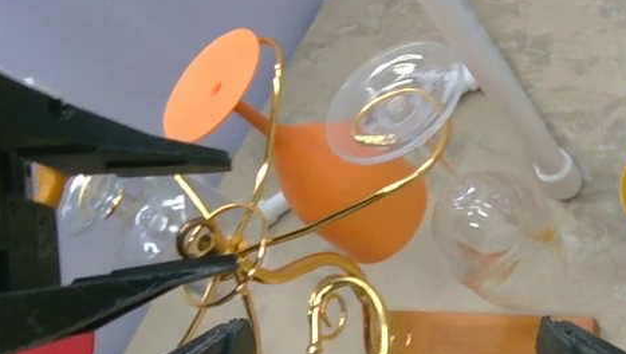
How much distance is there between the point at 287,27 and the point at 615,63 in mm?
543

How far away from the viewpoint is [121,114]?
82.8 cm

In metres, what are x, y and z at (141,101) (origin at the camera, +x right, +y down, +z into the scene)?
(-0.227, -0.101, 0.840)

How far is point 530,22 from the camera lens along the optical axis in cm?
67.1

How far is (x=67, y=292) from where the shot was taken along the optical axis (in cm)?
22.0

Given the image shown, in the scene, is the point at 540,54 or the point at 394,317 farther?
the point at 540,54

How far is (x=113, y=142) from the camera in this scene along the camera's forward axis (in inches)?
9.59

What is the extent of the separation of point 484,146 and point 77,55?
51.5 centimetres

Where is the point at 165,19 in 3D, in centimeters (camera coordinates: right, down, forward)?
(-19.5, -21.3, 84.2)

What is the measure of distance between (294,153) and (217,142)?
573 millimetres

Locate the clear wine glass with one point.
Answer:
(491, 232)

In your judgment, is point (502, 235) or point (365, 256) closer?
point (502, 235)

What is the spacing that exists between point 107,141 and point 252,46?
0.111 metres

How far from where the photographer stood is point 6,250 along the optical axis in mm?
229

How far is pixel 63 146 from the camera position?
0.234 m

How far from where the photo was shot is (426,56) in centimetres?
26.2

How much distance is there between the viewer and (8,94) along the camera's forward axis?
21.4cm
